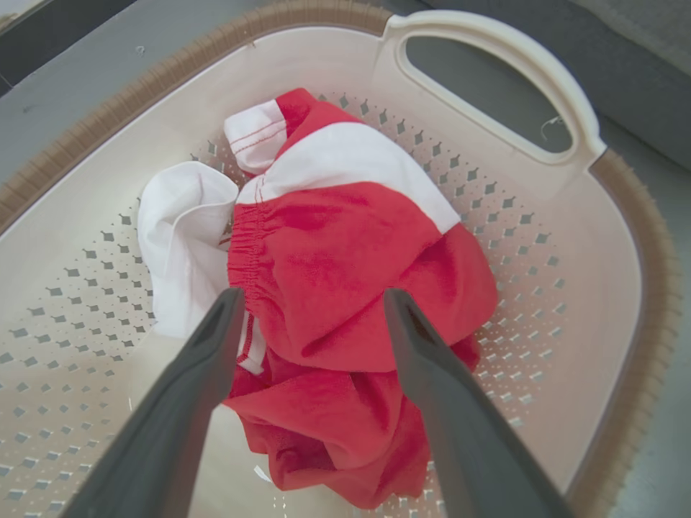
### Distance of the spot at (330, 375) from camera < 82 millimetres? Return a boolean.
false

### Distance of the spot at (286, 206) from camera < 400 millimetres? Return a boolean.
true

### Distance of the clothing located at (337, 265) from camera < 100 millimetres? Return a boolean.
false

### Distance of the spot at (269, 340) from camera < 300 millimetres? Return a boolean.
true

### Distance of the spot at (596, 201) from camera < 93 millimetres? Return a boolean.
false

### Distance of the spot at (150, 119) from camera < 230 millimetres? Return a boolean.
true

